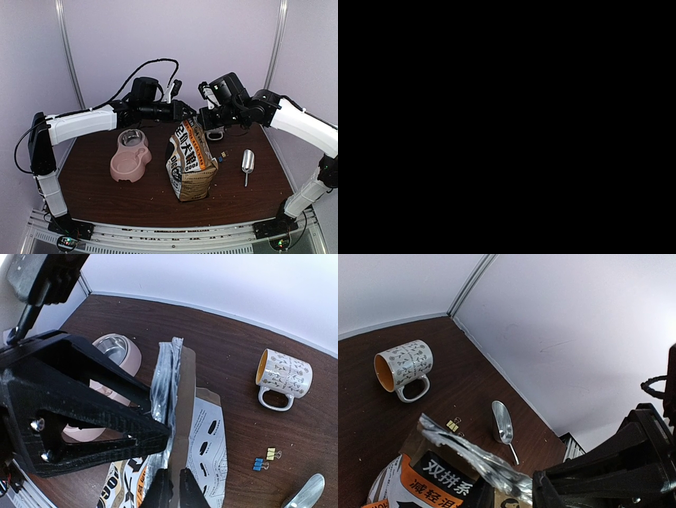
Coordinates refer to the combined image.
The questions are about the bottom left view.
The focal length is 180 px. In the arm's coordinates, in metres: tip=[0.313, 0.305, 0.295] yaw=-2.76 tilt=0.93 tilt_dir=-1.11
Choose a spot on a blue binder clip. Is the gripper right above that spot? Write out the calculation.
Blue binder clip: pixel (258, 464)
Where the gripper would land: (174, 475)
Offset right in the picture ≈ 0.147 m
Offset up in the picture ≈ 0.001 m
Picture right, in the arm's axes = (cos(yaw), sin(yaw)) = (cos(-2.76), sin(-2.76)) = (-0.928, -0.372)
Picture up, in the arm's axes = (-sin(yaw), cos(yaw)) = (0.372, -0.928)
Move = offset right × picture right + offset up × picture up = 0.147 × (-0.928, -0.372) + 0.001 × (0.372, -0.928) = (-0.136, -0.056) m
Target = tip + move = (0.313, 0.305) + (-0.136, -0.056) = (0.177, 0.249) m
Length of the move = √((-0.136)² + (-0.056)²) = 0.147 m
Lined up (within 0.02 m)? 0.147 ≥ 0.02, so no
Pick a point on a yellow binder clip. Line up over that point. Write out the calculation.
Yellow binder clip: pixel (273, 453)
Where the gripper would land: (174, 475)
Offset right in the picture ≈ 0.182 m
Offset up in the picture ≈ 0.019 m
Picture right, in the arm's axes = (cos(yaw), sin(yaw)) = (cos(-2.76), sin(-2.76)) = (-0.928, -0.372)
Picture up, in the arm's axes = (-sin(yaw), cos(yaw)) = (0.372, -0.928)
Move = offset right × picture right + offset up × picture up = 0.182 × (-0.928, -0.372) + 0.019 × (0.372, -0.928) = (-0.162, -0.085) m
Target = tip + move = (0.313, 0.305) + (-0.162, -0.085) = (0.151, 0.220) m
Length of the move = √((-0.162)² + (-0.085)²) = 0.183 m
Lined up already (within 0.02 m)? 0.183 ≥ 0.02, so no
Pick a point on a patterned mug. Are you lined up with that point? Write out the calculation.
Patterned mug: pixel (282, 376)
Where the gripper would land: (174, 475)
Offset right in the picture ≈ 0.209 m
Offset up in the picture ≈ 0.165 m
Picture right, in the arm's axes = (cos(yaw), sin(yaw)) = (cos(-2.76), sin(-2.76)) = (-0.928, -0.372)
Picture up, in the arm's axes = (-sin(yaw), cos(yaw)) = (0.372, -0.928)
Move = offset right × picture right + offset up × picture up = 0.209 × (-0.928, -0.372) + 0.165 × (0.372, -0.928) = (-0.133, -0.231) m
Target = tip + move = (0.313, 0.305) + (-0.133, -0.231) = (0.180, 0.074) m
Length of the move = √((-0.133)² + (-0.231)²) = 0.267 m
Lined up (within 0.02 m)? 0.267 ≥ 0.02, so no
